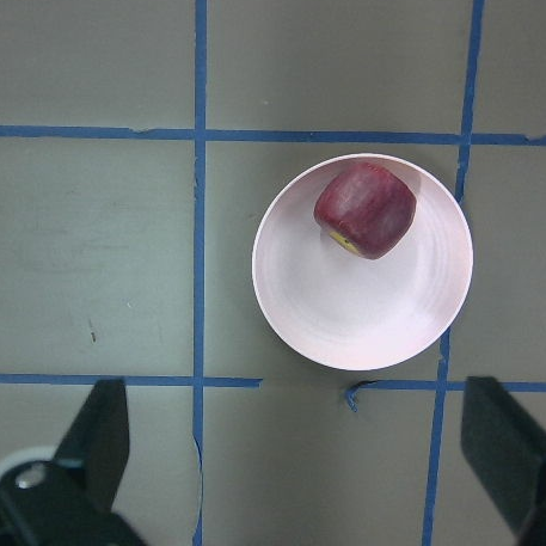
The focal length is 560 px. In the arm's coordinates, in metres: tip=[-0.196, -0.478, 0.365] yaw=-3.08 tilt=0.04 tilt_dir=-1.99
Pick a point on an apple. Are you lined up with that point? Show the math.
Apple: pixel (367, 206)
Spot straight below the gripper: (267, 236)
Error right in the image ≈ 0.077 m
Error up in the image ≈ 0.029 m
Image right, in the arm's axes = (cos(yaw), sin(yaw)) = (cos(-3.08), sin(-3.08)) = (-0.998, -0.062)
Image up, in the arm's axes = (-sin(yaw), cos(yaw)) = (0.062, -0.998)
Move = error right · image right + error up · image up = 0.077 · (-0.998, -0.062) + 0.029 · (0.062, -0.998) = (-0.075, -0.034) m
New position = tip + move = (-0.196, -0.478) + (-0.075, -0.034) = (-0.271, -0.512) m
Length of the move = √((-0.075)² + (-0.034)²) = 0.082 m
Lined up (within 0.02 m)? 0.082 ≥ 0.02, so no
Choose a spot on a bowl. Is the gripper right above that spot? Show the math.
Bowl: pixel (351, 312)
Spot straight below the gripper: (267, 236)
Error right in the image ≈ 0.078 m
Error up in the image ≈ -0.075 m
Image right, in the arm's axes = (cos(yaw), sin(yaw)) = (cos(-3.08), sin(-3.08)) = (-0.998, -0.062)
Image up, in the arm's axes = (-sin(yaw), cos(yaw)) = (0.062, -0.998)
Move = error right · image right + error up · image up = 0.078 · (-0.998, -0.062) + (-0.075) · (0.062, -0.998) = (-0.082, 0.070) m
New position = tip + move = (-0.196, -0.478) + (-0.082, 0.070) = (-0.278, -0.408) m
Length of the move = √((-0.082)² + 0.070²) = 0.108 m
Lined up (within 0.02 m)? 0.108 ≥ 0.02, so no
